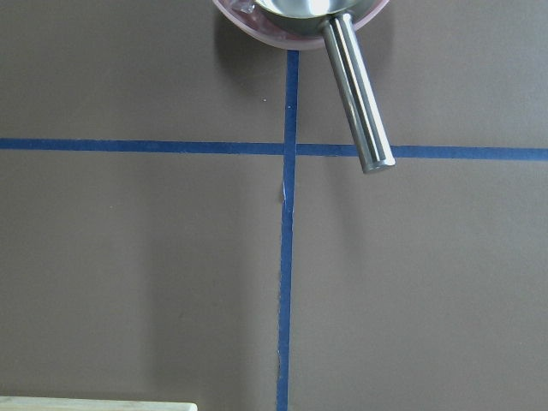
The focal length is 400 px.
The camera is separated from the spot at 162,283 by 35 cm.
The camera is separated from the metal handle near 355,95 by 23 cm.
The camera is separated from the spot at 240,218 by 34 cm.
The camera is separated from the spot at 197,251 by 35 cm.
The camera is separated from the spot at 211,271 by 35 cm.
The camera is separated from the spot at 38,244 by 36 cm.
